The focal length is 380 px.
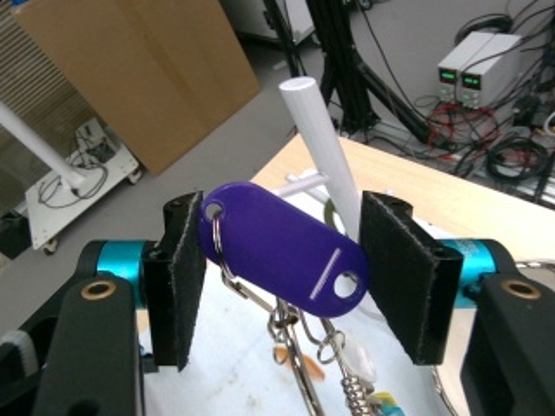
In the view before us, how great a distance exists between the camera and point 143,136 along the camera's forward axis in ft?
5.641

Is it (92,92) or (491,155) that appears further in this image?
(92,92)

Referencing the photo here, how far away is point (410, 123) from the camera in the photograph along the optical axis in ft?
4.363

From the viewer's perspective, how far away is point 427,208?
458 millimetres

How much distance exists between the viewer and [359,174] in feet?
1.753

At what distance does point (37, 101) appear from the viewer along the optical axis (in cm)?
190.8

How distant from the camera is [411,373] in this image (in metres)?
0.340

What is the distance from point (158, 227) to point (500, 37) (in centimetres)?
145.4

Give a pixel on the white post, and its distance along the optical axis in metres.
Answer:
(323, 146), 0.228 metres

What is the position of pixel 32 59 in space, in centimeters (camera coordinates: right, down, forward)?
(-124.7, -75.6, 180.0)

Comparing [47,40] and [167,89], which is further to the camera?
[167,89]

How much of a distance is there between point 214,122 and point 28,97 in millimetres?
998

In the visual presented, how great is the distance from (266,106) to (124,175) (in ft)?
2.626

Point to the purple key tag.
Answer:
(280, 248)

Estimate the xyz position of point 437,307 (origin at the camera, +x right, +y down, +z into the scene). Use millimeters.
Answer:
(31, 20, 77)

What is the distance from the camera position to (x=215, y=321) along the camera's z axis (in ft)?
1.473

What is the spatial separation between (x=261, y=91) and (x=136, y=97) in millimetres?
674

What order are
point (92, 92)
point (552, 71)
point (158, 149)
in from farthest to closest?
point (158, 149) > point (92, 92) > point (552, 71)

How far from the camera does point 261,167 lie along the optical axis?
1620 mm
